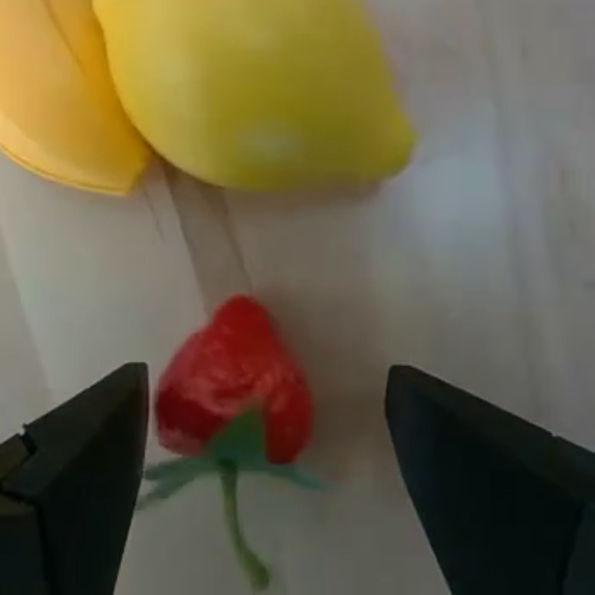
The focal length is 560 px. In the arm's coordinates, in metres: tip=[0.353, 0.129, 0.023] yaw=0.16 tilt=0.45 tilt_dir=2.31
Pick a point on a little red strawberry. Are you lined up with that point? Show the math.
Little red strawberry: pixel (235, 394)
Going straight down, the gripper lands at: (270, 387)
Gap right in the picture ≈ -0.005 m
Gap up in the picture ≈ -0.001 m
Picture right, in the arm's axes = (cos(yaw), sin(yaw)) = (cos(0.16), sin(0.16)) = (0.987, 0.159)
Picture up, in the arm's axes = (-sin(yaw), cos(yaw)) = (-0.159, 0.987)
Move = gap right * picture right + gap up * picture up = -0.005 * (0.987, 0.159) + (-0.001) * (-0.159, 0.987) = (-0.005, -0.002) m
Goal = tip + move = (0.353, 0.129) + (-0.005, -0.002) = (0.348, 0.127) m
Length of the move = sqrt((-0.005)^2 + (-0.002)^2) = 0.005 m
Lined up (within 0.02 m)? 0.005 < 0.02, so yes
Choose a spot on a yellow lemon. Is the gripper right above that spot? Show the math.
Yellow lemon: pixel (252, 78)
Going straight down, the gripper lands at: (270, 387)
Gap right in the picture ≈ 0.001 m
Gap up in the picture ≈ 0.052 m
Picture right, in the arm's axes = (cos(yaw), sin(yaw)) = (cos(0.16), sin(0.16)) = (0.987, 0.159)
Picture up, in the arm's axes = (-sin(yaw), cos(yaw)) = (-0.159, 0.987)
Move = gap right * picture right + gap up * picture up = 0.001 * (0.987, 0.159) + 0.052 * (-0.159, 0.987) = (-0.007, 0.051) m
Goal = tip + move = (0.353, 0.129) + (-0.007, 0.051) = (0.346, 0.180) m
Length of the move = sqrt((-0.007)^2 + 0.051^2) = 0.051 m
Lined up (within 0.02 m)? 0.051 >= 0.02, so no
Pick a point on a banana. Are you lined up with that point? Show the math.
Banana: pixel (26, 69)
Going straight down, the gripper lands at: (270, 387)
Gap right in the picture ≈ -0.042 m
Gap up in the picture ≈ 0.059 m
Picture right, in the arm's axes = (cos(yaw), sin(yaw)) = (cos(0.16), sin(0.16)) = (0.987, 0.159)
Picture up, in the arm's axes = (-sin(yaw), cos(yaw)) = (-0.159, 0.987)
Move = gap right * picture right + gap up * picture up = -0.042 * (0.987, 0.159) + 0.059 * (-0.159, 0.987) = (-0.051, 0.052) m
Goal = tip + move = (0.353, 0.129) + (-0.051, 0.052) = (0.302, 0.181) m
Length of the move = sqrt((-0.051)^2 + 0.052^2) = 0.073 m
Lined up (within 0.02 m)? 0.073 >= 0.02, so no
